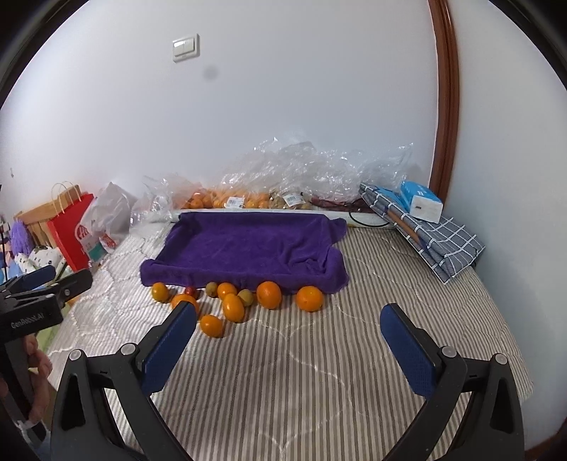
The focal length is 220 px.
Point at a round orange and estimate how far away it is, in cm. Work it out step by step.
Pixel: (268, 293)
Edge pixels: (268, 281), (268, 308)
Size in pixels = 308 − 281 = 27 px
Real size ≈ 4.1 cm
Distance = focal length × real size / size in pixels = 220 × 4.1 / 27 = 33.4 cm
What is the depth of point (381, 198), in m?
0.467
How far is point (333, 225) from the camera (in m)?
0.484
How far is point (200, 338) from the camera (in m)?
0.275
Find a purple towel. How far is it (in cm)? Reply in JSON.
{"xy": [245, 250], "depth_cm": 43.6}
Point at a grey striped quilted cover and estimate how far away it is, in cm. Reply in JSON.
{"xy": [292, 383], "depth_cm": 22.3}
